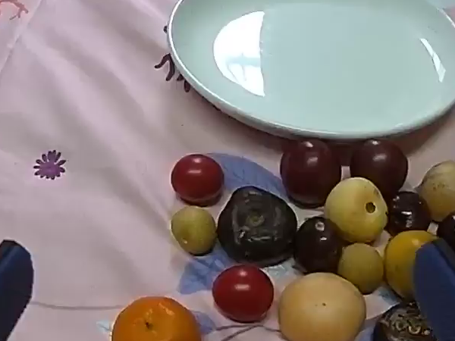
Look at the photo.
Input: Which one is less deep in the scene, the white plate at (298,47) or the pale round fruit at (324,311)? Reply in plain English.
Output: Of the pale round fruit at (324,311) and the white plate at (298,47), the one nearer the lens is the pale round fruit.
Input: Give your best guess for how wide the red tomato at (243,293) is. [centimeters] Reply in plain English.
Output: The red tomato at (243,293) is approximately 3.2 cm in width.
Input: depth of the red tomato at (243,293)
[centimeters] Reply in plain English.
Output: The red tomato at (243,293) sits 22.7 cm from the camera.
